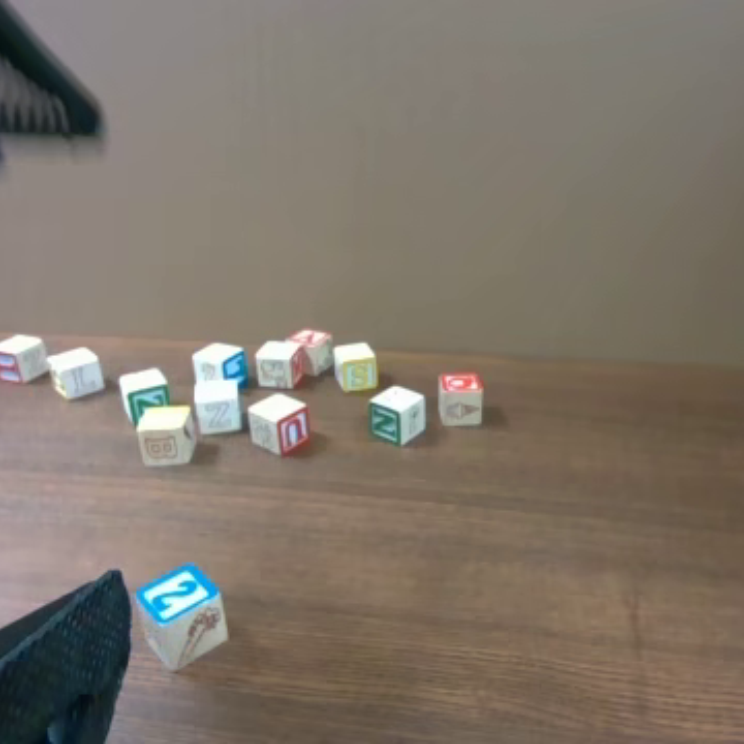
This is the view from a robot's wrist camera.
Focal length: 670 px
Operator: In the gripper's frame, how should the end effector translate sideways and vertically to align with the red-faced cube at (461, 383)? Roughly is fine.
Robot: 5 millimetres to the right and 151 millimetres down
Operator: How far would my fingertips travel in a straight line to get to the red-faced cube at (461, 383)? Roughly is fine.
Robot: Around 419 millimetres
